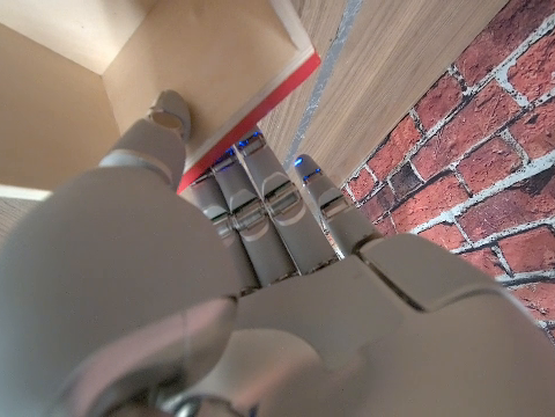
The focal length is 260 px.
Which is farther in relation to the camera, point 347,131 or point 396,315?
point 347,131

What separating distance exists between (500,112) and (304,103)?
0.298 meters

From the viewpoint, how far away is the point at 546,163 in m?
0.347

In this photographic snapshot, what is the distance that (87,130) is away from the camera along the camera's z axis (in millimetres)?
135

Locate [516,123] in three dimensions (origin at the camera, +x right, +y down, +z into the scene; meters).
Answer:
(0.346, -0.113, 0.363)

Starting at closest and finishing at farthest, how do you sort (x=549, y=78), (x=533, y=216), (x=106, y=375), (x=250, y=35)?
(x=106, y=375) → (x=250, y=35) → (x=549, y=78) → (x=533, y=216)

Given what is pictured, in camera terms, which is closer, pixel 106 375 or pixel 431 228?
pixel 106 375

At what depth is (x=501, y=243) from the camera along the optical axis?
0.434 metres

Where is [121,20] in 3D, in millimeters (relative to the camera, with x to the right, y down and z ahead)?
(-83, -93, 144)

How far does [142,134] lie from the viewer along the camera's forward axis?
86 mm

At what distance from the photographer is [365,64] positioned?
1.056 ft

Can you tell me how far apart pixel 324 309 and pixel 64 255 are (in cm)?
5.4

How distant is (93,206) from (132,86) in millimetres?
127

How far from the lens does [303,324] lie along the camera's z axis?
0.062 m

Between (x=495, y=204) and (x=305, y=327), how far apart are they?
510mm

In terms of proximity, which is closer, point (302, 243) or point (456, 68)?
point (302, 243)

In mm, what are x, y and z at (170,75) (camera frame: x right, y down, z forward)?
(-55, -62, 137)

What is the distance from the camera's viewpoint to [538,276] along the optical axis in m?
0.393

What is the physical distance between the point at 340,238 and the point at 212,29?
107 millimetres

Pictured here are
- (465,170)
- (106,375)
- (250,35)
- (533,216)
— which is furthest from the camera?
(465,170)

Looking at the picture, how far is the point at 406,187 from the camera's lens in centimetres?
56.2

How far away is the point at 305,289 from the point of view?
70 millimetres
